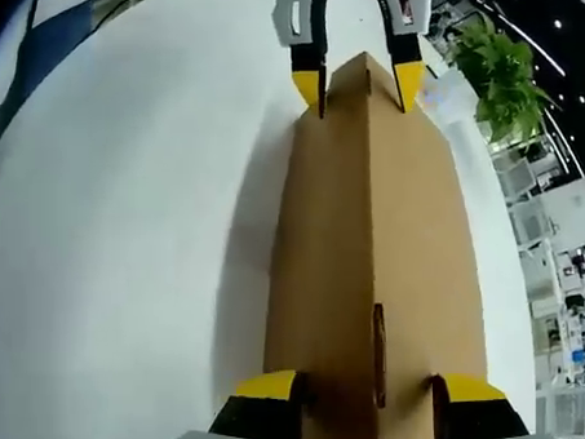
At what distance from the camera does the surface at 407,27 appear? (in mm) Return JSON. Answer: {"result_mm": 138}
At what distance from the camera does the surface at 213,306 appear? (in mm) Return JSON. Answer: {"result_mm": 163}
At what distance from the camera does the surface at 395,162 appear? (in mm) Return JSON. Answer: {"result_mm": 154}
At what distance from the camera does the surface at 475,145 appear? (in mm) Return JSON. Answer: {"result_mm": 819}
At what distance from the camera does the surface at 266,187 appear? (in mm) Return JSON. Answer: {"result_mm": 223}
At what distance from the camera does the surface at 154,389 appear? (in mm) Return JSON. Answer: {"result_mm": 120}
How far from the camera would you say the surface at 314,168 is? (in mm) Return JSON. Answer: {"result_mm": 190}
